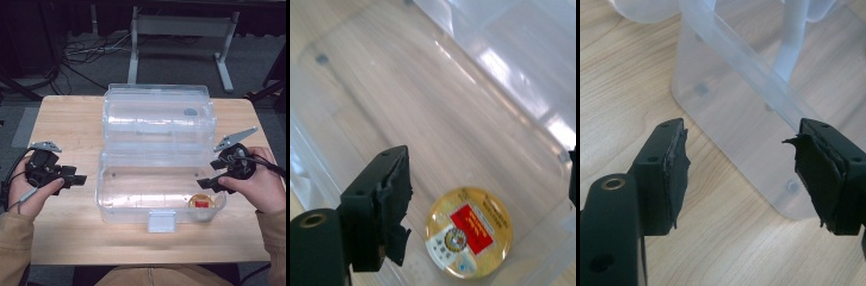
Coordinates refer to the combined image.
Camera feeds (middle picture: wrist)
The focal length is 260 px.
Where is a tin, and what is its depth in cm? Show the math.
Location: (469, 240)
Endpoints: (426, 233), (512, 233)
Apparent size = 512 - 426 = 86 px
Actual size ~ 6.6 cm
Distance from the camera = focal length * actual size / apparent size = 260 * 6.6 / 86 = 20.0 cm
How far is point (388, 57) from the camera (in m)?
0.28
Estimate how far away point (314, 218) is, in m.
0.07
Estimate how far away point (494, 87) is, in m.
0.27
